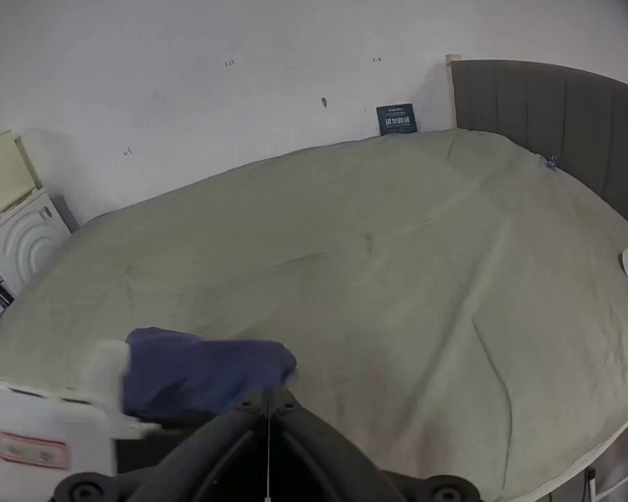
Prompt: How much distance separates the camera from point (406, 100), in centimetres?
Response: I'd say 103.6 cm.

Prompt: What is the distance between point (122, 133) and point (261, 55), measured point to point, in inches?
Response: Best guess: 30.3 in.

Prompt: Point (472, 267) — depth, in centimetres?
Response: About 33.1 cm from the camera.

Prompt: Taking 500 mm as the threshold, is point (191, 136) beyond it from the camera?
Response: yep

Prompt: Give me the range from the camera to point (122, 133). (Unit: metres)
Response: 0.977 m, roughly.

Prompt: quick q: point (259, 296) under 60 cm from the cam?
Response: yep

